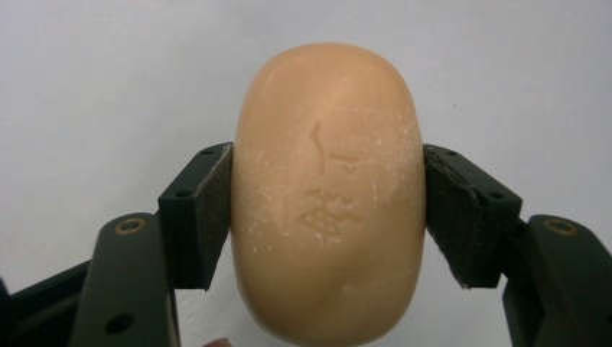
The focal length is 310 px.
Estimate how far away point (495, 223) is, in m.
0.07
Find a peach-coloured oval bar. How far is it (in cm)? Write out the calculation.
Location: (328, 169)
Endpoints: (233, 194), (423, 194)
Size in the image = 423 - 233 = 190 px
Real size ≈ 5.7 cm
Depth = focal length * real size / size in the image = 310 * 5.7 / 190 = 9.3 cm
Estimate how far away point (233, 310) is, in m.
0.16
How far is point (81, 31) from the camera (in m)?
0.20
